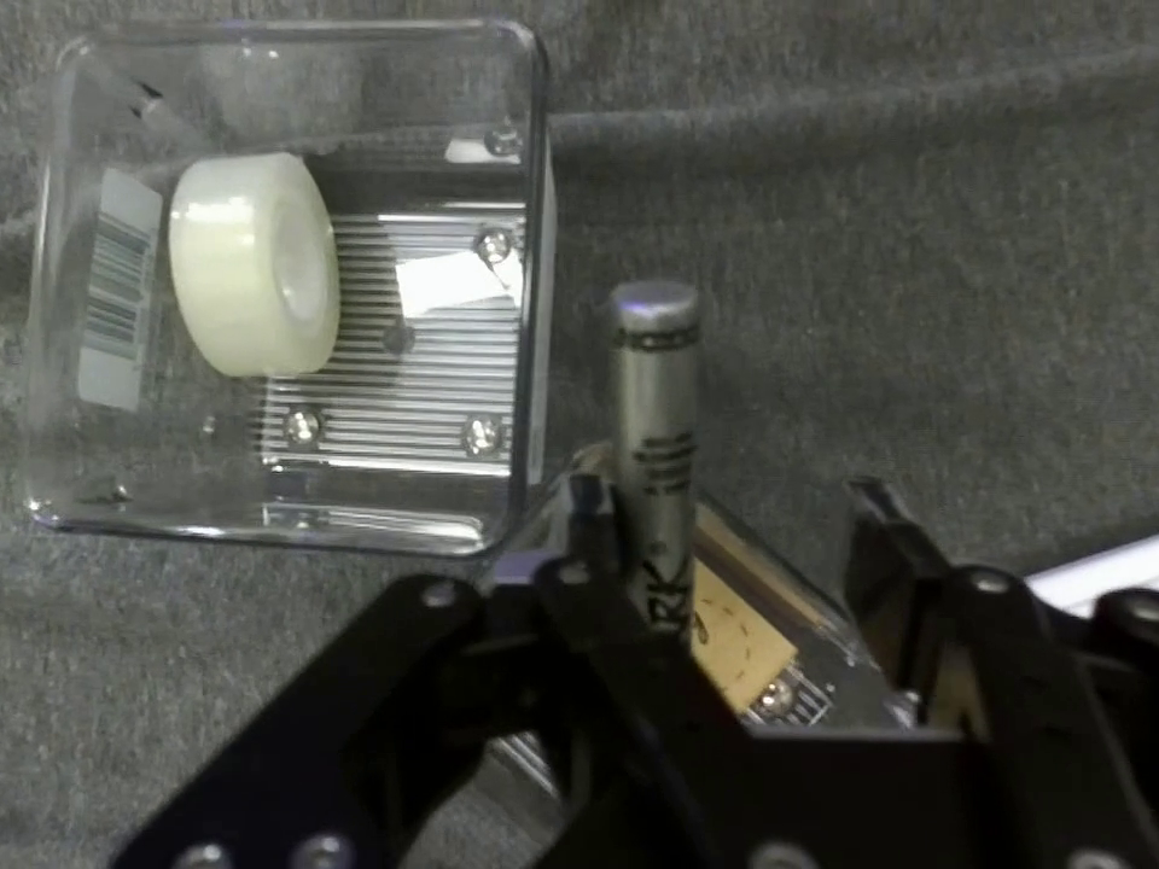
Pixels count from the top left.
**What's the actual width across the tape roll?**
roughly 38 mm

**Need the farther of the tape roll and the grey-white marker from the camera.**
the tape roll

